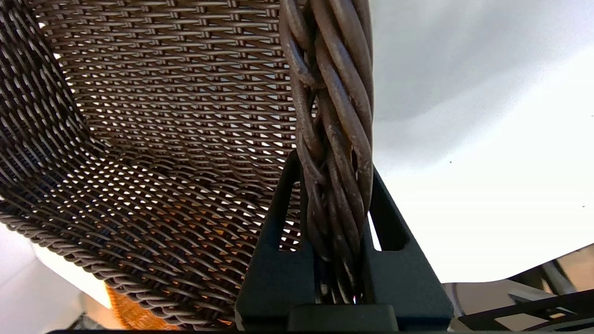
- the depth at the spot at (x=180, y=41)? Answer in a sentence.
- Measured from the camera, the spot at (x=180, y=41) is 20.3 cm away.
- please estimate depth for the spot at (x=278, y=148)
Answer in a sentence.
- The spot at (x=278, y=148) is at a depth of 21.5 cm.
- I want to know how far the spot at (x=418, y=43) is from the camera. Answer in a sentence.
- In camera coordinates, the spot at (x=418, y=43) has a depth of 22.3 cm.
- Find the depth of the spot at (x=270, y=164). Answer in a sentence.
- The spot at (x=270, y=164) sits 22.2 cm from the camera.
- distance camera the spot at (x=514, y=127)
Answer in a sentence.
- The camera sees the spot at (x=514, y=127) at a depth of 22.8 cm.
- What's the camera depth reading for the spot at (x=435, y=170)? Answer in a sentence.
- From the viewpoint of this photo, the spot at (x=435, y=170) is 27.0 cm away.
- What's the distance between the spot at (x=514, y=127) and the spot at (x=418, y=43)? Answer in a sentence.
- A straight line from the spot at (x=514, y=127) to the spot at (x=418, y=43) would be 9.7 cm long.
